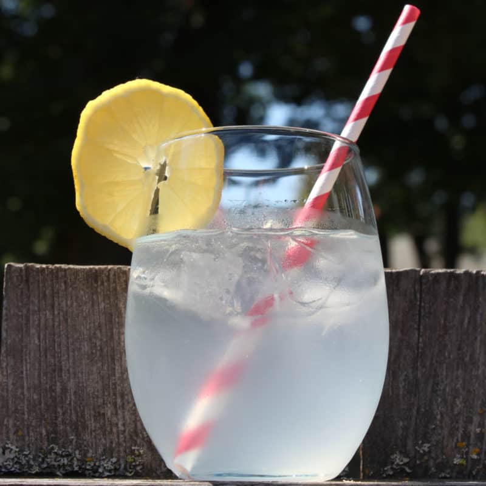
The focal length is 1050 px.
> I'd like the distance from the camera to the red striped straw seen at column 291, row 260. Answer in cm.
34.2 cm.
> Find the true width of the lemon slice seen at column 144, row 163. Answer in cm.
5.4 cm.
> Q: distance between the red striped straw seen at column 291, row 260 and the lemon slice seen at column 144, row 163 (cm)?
7.2 cm.
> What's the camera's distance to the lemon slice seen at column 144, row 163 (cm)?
37.9 cm.
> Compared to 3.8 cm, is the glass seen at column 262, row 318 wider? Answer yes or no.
Yes.
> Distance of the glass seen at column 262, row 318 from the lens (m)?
0.336 m.
